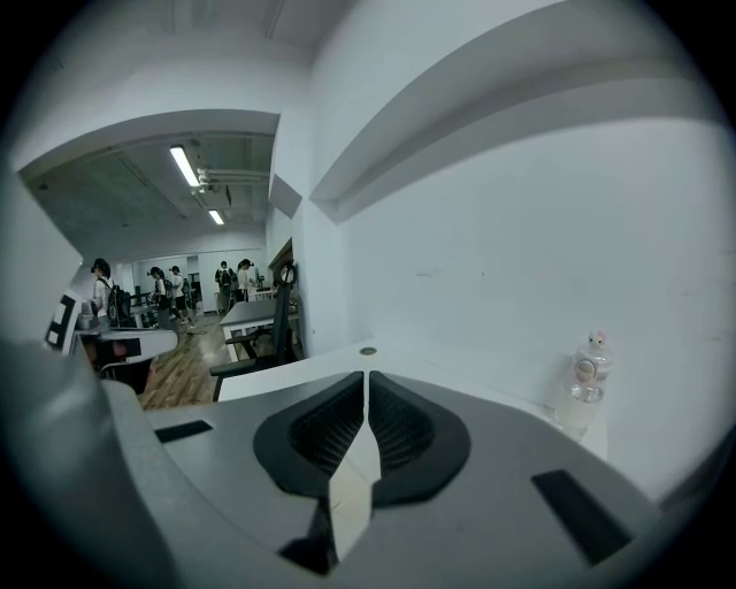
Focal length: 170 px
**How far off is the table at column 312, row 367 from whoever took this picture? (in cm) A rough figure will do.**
Estimated at 52 centimeters.

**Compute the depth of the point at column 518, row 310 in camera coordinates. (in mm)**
About 281 millimeters from the camera.

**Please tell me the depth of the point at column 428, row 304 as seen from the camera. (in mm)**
Depth: 474 millimeters.

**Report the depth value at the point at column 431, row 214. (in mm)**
About 422 millimeters.

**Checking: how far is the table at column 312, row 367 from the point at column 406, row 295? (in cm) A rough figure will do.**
The distance is about 39 centimeters.

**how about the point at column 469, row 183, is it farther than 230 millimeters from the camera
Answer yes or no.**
yes

